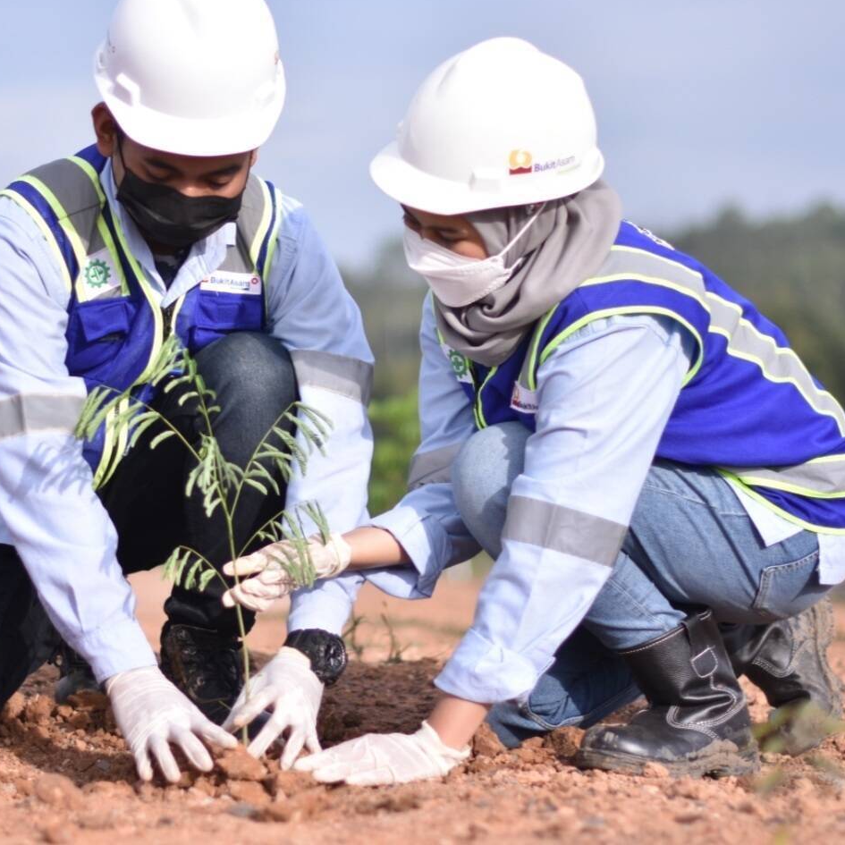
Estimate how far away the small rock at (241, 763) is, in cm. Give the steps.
Opposite edges: (215, 764), (264, 764)
Real size ≈ 9.9 cm
Apparent size = 264 - 215 = 49 px
Focal length ≈ 1400 px
Depth = focal length × real size / apparent size = 1400 × 9.9 / 49 = 282.9 cm
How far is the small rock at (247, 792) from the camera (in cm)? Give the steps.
Opposite edges: (226, 792), (269, 795)
Real size ≈ 8.4 cm
Apparent size = √((269 - 226)² + (795 - 792)²) = 43 px
Depth = focal length × real size / apparent size = 1400 × 8.4 / 43 = 273.5 cm
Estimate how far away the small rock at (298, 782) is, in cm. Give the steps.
Opposite edges: (273, 792), (314, 782)
Real size ≈ 8.5 cm
Apparent size = √((314 - 273)² + (792 - 782)²) = 42 px
Depth = focal length × real size / apparent size = 1400 × 8.5 / 42 = 283.3 cm
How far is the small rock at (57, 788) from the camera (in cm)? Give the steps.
Opposite edges: (33, 784), (80, 797)
Real size ≈ 9.5 cm
Apparent size = √((80 - 33)² + (797 - 784)²) = 49 px
Depth = focal length × real size / apparent size = 1400 × 9.5 / 49 = 271.4 cm
